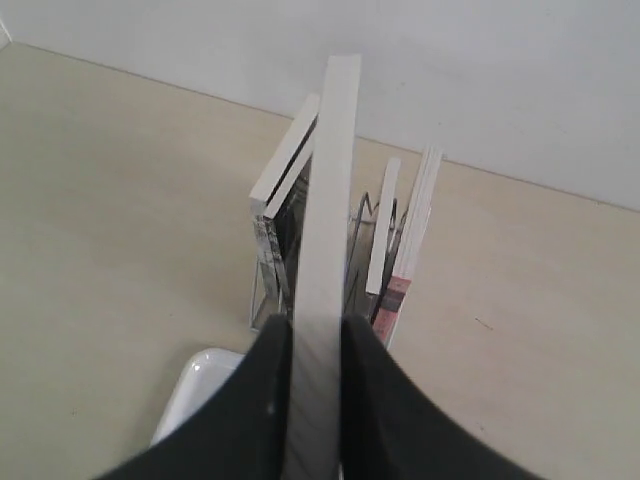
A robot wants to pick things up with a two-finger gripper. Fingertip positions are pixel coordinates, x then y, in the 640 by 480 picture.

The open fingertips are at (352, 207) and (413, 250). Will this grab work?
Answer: Yes

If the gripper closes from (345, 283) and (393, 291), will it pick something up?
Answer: No

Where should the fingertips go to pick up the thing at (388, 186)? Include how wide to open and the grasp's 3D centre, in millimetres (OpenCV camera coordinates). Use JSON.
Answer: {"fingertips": [[362, 234], [401, 240]], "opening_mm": 34, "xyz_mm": [56, 16, 433]}

